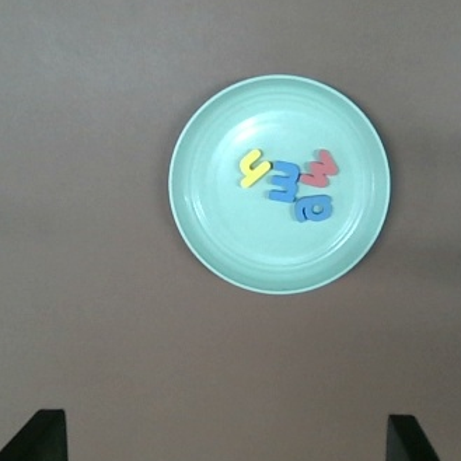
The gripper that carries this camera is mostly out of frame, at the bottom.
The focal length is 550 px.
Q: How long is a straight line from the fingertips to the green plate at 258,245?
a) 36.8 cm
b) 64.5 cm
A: a) 36.8 cm
